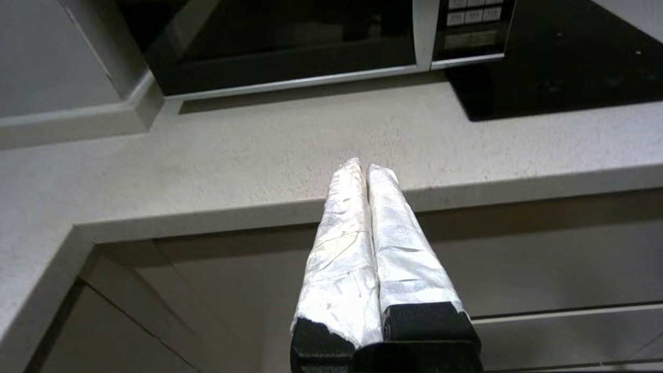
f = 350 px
Q1. distance the surface at 85,206 and the surface at 161,140
A. 22.2cm
B. 37.6cm
C. 63.8cm
D. 13.1cm
A1. D

Q2. Who's farther from the camera here, the surface at 220,364 or the surface at 161,140?
A. the surface at 220,364
B. the surface at 161,140
A2. A

Q3. Estimate the distance between the camera and the surface at 260,338.
A. 124.5cm
B. 37.8cm
C. 68.6cm
A3. C

Q4. Give me the depth of the surface at 85,206.
A. 60.9cm
B. 42.7cm
A4. B

Q5. Could you estimate how far the surface at 458,152 is from the camera?
A. 39.8cm
B. 86.4cm
A5. A

Q6. Which is more close to camera, the surface at 566,144 or the surface at 606,249?
A. the surface at 606,249
B. the surface at 566,144
A6. B

